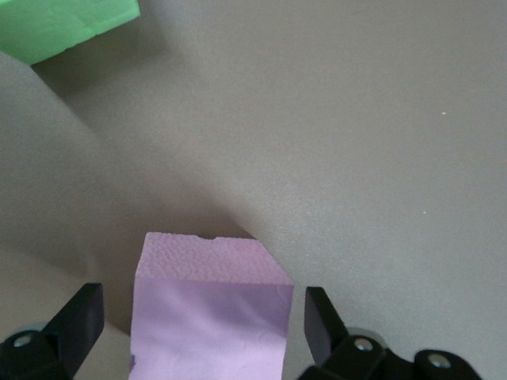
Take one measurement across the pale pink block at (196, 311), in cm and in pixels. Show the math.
Physical size: about 5.7 cm
Endpoints: (133, 307), (287, 317)
Apparent size = sqrt((287 - 133)^2 + (317 - 307)^2) = 154 px
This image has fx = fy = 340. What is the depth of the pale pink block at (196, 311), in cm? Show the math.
Distance = focal length * physical size / apparent size = 340 * 5.7 / 154 = 12.6 cm
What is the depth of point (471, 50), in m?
0.194
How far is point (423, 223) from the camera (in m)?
0.202
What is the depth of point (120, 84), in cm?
17.0
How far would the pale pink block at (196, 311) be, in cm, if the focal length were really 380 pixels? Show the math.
Distance = focal length * physical size / apparent size = 380 * 5.7 / 154 = 14.1 cm
